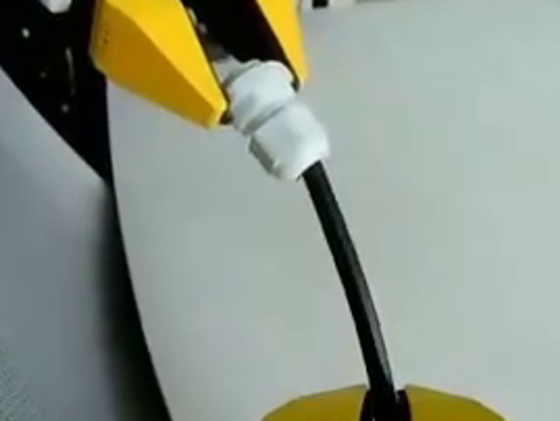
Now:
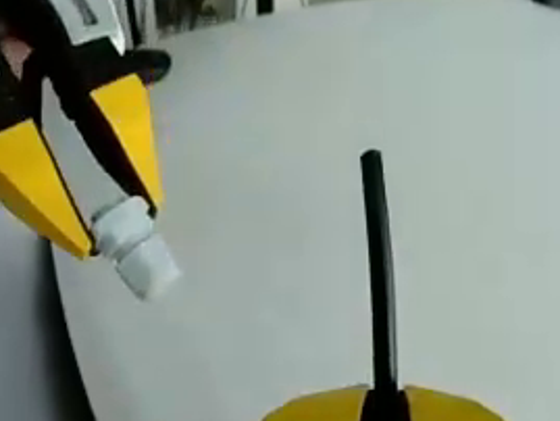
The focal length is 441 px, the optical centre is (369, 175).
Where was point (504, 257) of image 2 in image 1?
[555, 216]
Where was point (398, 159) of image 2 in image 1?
[453, 130]
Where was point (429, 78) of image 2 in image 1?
[480, 64]
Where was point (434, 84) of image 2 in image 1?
[484, 70]
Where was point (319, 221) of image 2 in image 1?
[379, 178]
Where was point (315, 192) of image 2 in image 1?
[374, 154]
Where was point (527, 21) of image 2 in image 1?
out of view
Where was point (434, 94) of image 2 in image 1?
[484, 78]
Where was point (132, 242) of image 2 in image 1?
moved
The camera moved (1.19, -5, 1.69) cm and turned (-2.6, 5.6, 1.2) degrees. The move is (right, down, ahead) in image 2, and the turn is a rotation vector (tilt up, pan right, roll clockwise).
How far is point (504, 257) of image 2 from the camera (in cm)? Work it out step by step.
Same point in image 1: (555, 216)
Lens distortion: too large to triangulate
Depth ≈ 33.6 cm
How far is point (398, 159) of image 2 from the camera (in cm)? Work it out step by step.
Same point in image 1: (453, 130)
Lens distortion: small
Corrected for the turn = (453, 130) rotated by (2.6, -5.6, -1.2) degrees = (408, 109)
Shift in y = 109 - 159 = -50 px
Pixels from centre = 109 - 175 = -66 px
Depth = (focal length * move down - pixels from centre * move ahead) / shift = (441 * (-5) - (-66) * 1.69) / (-50) = (-2205 - (-111.54)) / (-50) = -2093.46 / (-50) = 41.9 cm
